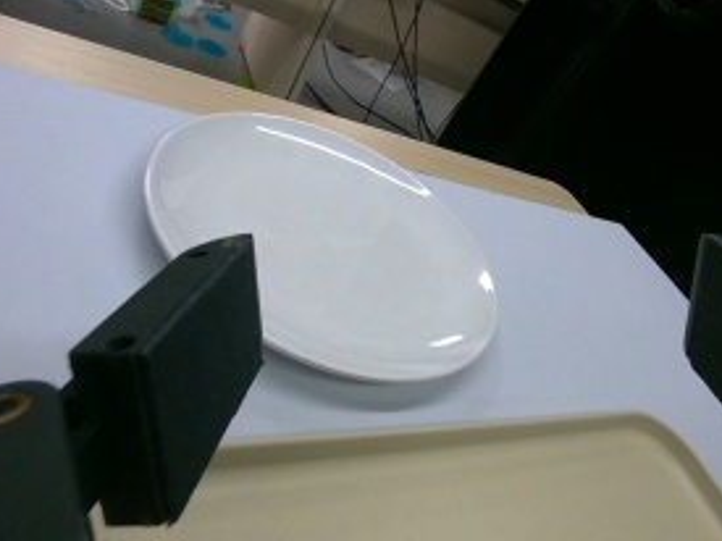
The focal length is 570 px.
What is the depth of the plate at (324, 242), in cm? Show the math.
Actual size: about 20.2 cm
Opposite edges: (150, 163), (493, 334)
Size in the image = sqrt((493 - 150)^2 + (334 - 163)^2) = 383 px
Depth = focal length * actual size / size in the image = 570 * 20.2 / 383 = 30.1 cm
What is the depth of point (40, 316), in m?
0.202
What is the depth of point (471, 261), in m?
0.378
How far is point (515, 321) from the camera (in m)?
0.371
